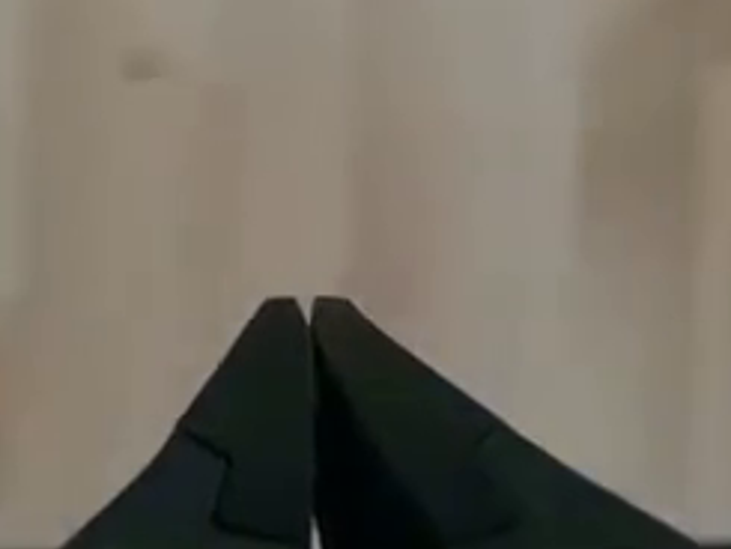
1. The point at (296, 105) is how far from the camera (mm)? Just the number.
404
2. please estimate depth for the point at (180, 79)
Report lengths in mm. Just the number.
404
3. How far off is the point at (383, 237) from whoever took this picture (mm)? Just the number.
408
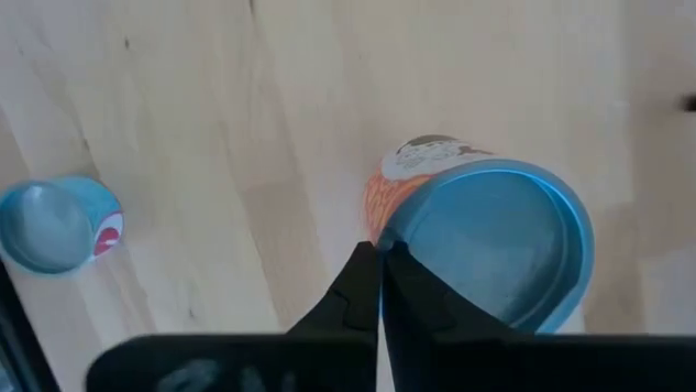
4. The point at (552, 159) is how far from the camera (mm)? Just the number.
249
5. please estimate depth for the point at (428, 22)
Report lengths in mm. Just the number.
230
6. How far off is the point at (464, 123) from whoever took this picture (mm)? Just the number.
244
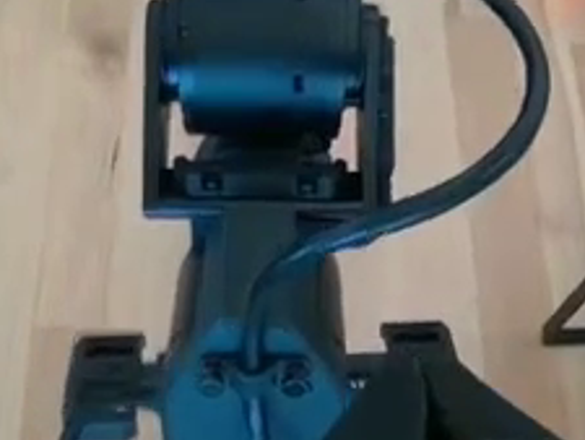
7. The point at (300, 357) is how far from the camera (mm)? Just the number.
246
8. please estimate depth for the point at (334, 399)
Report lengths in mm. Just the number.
251
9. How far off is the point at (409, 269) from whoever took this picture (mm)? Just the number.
555
